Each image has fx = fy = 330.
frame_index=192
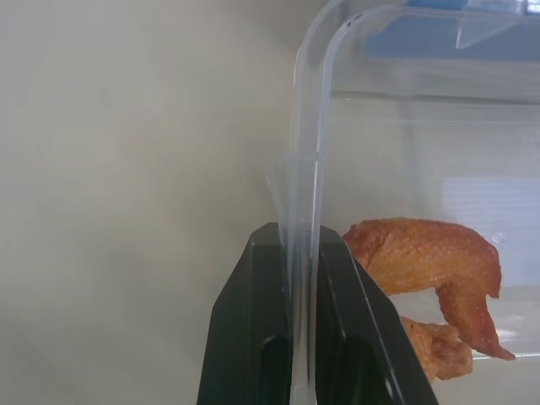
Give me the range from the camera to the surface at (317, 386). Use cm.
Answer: roughly 6.7 centimetres
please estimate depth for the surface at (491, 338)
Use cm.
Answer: roughly 11.3 centimetres
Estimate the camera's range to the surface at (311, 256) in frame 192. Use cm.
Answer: roughly 8.1 centimetres
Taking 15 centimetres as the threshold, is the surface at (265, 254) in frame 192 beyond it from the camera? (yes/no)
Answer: no
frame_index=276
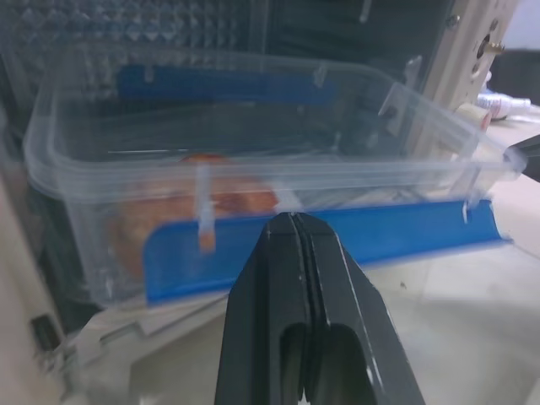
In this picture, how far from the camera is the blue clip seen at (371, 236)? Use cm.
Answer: roughly 13.2 centimetres
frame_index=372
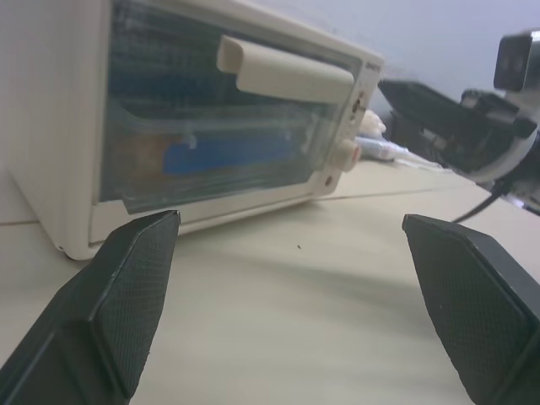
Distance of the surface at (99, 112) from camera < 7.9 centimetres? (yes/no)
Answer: no
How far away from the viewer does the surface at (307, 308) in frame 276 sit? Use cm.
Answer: roughly 6.3 centimetres
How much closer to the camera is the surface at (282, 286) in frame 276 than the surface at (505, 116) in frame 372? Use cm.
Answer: 16.8 centimetres
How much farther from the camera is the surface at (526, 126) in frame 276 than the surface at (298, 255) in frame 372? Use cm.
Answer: 23.3 centimetres
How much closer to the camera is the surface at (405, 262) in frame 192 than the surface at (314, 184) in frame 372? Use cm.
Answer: 27.9 centimetres
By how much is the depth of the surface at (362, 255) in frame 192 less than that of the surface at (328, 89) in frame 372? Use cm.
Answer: 14.7 centimetres
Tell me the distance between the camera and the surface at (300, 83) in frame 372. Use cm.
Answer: roughly 22.9 centimetres
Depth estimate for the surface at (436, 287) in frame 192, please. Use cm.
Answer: roughly 11.4 centimetres
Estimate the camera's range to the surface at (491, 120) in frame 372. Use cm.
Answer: roughly 23.4 centimetres
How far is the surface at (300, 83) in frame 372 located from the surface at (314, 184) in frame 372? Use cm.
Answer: roughly 16.7 centimetres
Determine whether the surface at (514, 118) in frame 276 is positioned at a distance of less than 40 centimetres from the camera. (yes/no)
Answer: no
